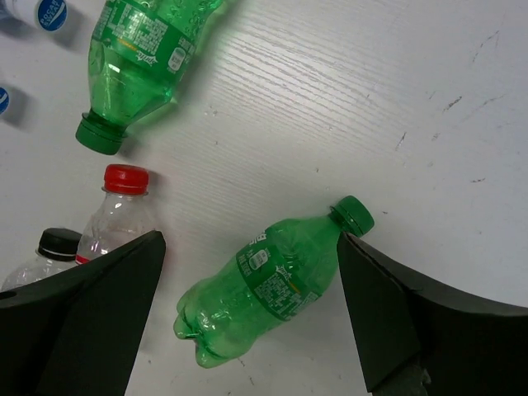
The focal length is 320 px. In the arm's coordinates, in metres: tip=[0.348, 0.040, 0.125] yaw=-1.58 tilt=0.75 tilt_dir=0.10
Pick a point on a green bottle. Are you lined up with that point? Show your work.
Green bottle: pixel (264, 289)
Where the gripper would land if it went straight down: (271, 204)
Gap right in the image ~ 0.000 m
Gap up in the image ~ -0.048 m
Image right, in the arm's axes = (cos(yaw), sin(yaw)) = (cos(-1.58), sin(-1.58)) = (-0.009, -1.000)
Image up, in the arm's axes = (-sin(yaw), cos(yaw)) = (1.000, -0.009)
Move = gap right * image right + gap up * image up = 0.000 * (-0.009, -1.000) + (-0.048) * (1.000, -0.009) = (-0.048, 0.000) m
Target = tip + move = (0.348, 0.040) + (-0.048, 0.000) = (0.300, 0.040) m
Length of the move = sqrt((-0.048)**2 + 0.000**2) = 0.048 m
Lined up (within 0.02 m)? 0.048 >= 0.02, so no
